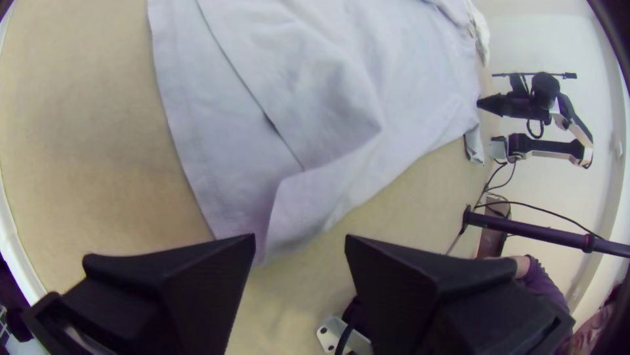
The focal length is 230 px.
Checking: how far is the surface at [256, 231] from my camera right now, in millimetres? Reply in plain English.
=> The estimated depth of the surface at [256, 231] from the camera is 148 millimetres.
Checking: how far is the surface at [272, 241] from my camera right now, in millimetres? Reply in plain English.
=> The estimated depth of the surface at [272, 241] from the camera is 139 millimetres.
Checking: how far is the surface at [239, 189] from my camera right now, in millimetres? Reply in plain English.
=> The estimated depth of the surface at [239, 189] from the camera is 139 millimetres.
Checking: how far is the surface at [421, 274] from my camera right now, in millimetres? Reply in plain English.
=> The estimated depth of the surface at [421, 274] from the camera is 49 millimetres.
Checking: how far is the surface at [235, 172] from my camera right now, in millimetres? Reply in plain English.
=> The estimated depth of the surface at [235, 172] from the camera is 137 millimetres.
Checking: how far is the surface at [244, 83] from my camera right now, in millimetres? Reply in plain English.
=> The estimated depth of the surface at [244, 83] from the camera is 133 millimetres.
